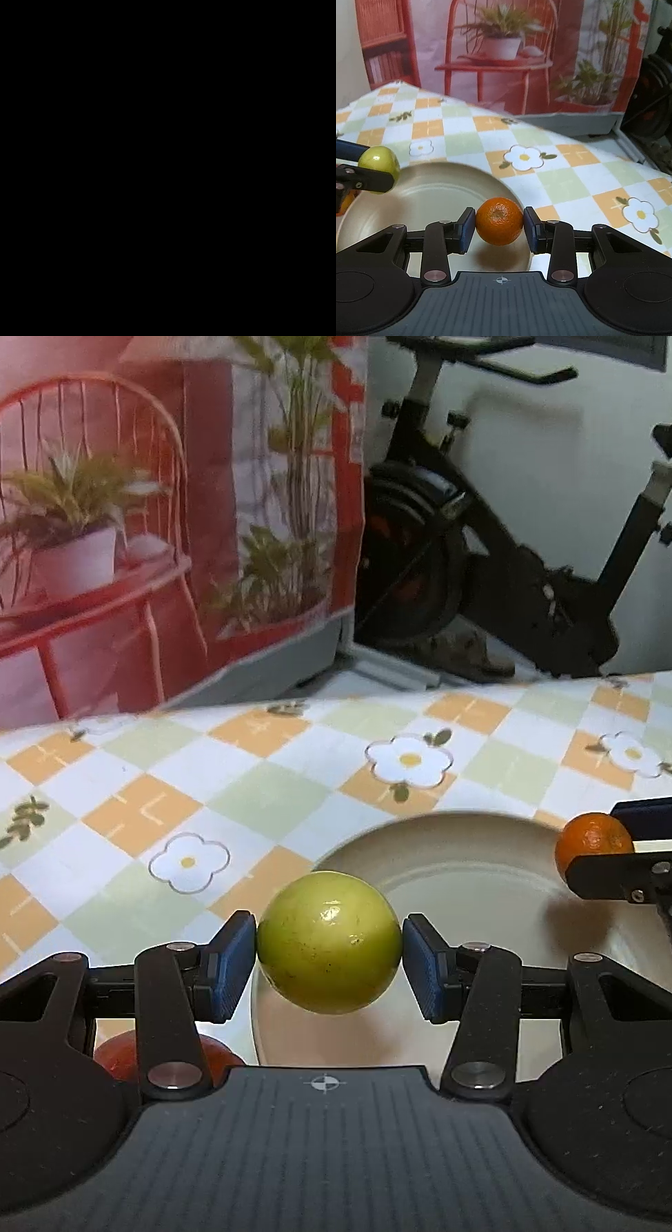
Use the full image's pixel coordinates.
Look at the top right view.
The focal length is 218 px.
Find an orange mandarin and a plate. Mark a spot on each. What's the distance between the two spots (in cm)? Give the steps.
Orange mandarin: pixel (499, 221), depth: about 13.1 cm
Plate: pixel (440, 188), depth: about 24.9 cm
Offset across the image: about 7.0 cm
Depth offset = 24.9 - 13.1 = 11.8 cm
Straight-line distance = sqrt(offset across the image^2 + depth offset^2) = sqrt(7.0^2 + 11.8^2) = 13.7 cm
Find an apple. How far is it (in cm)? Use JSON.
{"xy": [379, 162], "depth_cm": 17.8}
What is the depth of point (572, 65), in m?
0.835
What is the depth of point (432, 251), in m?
0.071
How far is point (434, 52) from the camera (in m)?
0.696
